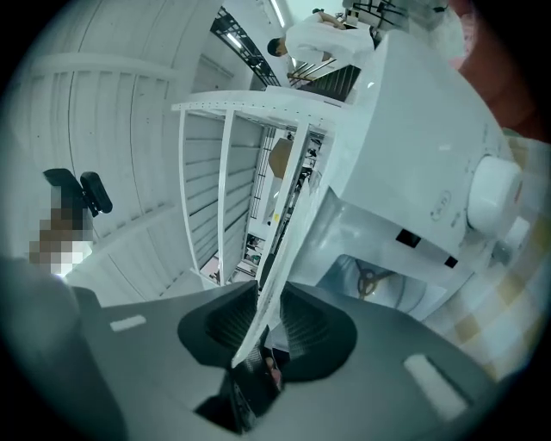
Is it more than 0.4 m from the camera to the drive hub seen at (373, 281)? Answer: Nope.
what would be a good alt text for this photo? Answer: a fisheye view of a dark gripper working beside an open white microwave-like appliance, with a person in the background.
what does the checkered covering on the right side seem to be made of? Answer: it looks like it's made of fabric, like a tablecloth.
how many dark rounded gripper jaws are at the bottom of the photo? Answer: two
